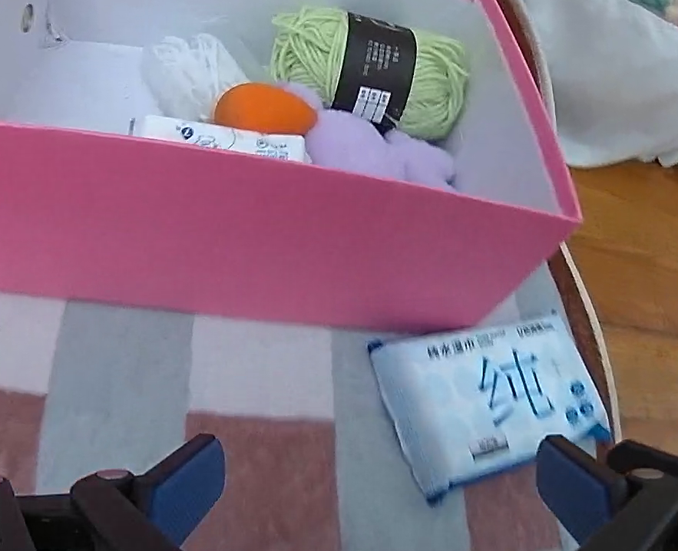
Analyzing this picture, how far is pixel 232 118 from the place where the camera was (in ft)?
0.923

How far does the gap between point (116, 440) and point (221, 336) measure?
0.071 meters

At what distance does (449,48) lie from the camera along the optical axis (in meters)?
0.317

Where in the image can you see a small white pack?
(222,134)

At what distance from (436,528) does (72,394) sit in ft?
0.575

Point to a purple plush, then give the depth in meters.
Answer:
(370, 150), 0.308 meters

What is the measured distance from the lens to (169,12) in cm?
33.6

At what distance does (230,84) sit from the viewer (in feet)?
1.052

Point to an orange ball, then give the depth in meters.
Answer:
(262, 107), 0.282 meters

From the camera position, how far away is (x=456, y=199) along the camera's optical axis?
20.6 cm

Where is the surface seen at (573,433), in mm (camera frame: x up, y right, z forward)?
(-82, 122, 273)

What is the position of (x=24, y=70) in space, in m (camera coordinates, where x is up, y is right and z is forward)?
(0.131, -0.198, 0.306)

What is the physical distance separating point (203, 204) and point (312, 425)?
0.115 meters

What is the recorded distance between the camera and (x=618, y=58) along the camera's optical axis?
359 mm

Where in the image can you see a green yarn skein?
(370, 59)

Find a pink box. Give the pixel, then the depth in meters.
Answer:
(216, 234), 0.217 meters

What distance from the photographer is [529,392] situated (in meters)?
0.280

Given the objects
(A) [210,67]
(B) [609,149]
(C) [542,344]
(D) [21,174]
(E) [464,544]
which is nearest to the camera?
(D) [21,174]

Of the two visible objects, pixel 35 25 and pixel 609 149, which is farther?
pixel 609 149

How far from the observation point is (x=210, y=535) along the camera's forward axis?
0.214 m

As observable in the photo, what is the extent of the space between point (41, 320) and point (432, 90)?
24.6cm

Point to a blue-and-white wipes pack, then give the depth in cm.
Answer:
[484,404], 26.9 cm

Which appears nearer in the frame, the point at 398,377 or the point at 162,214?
the point at 162,214
